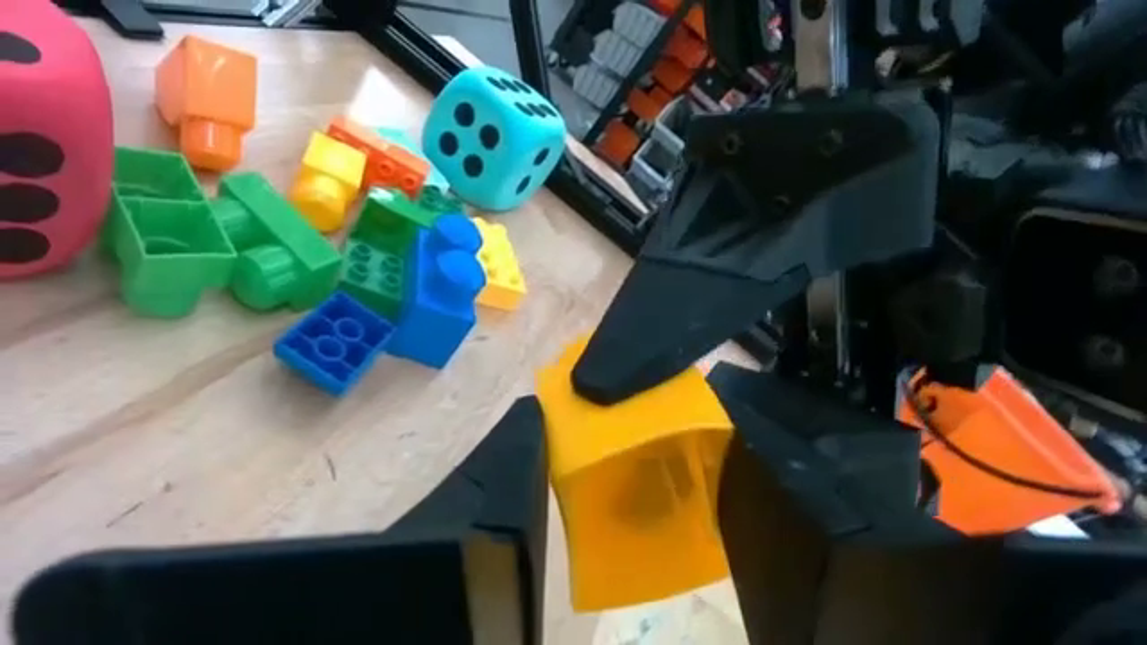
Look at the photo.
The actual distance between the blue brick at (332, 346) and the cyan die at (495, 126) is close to 221 millimeters.
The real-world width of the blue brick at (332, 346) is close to 33 millimeters.
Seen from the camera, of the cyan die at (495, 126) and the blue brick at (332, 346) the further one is the cyan die.
